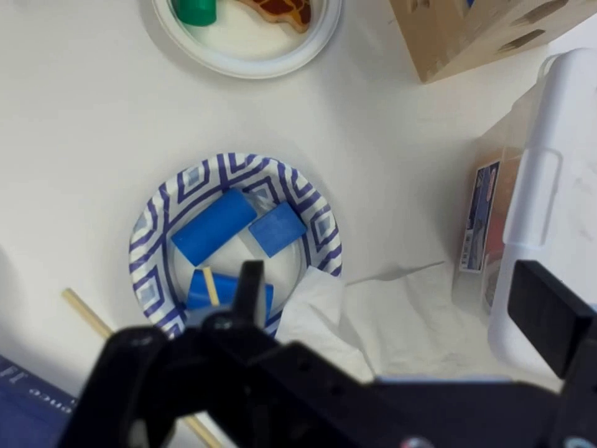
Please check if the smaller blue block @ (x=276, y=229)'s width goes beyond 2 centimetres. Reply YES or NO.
YES
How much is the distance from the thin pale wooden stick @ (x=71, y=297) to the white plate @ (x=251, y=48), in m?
0.242 metres
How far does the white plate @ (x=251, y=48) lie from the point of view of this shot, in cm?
38.0 centimetres
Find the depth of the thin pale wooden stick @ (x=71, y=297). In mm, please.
338 millimetres
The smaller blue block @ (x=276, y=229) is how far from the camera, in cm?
35.2 centimetres
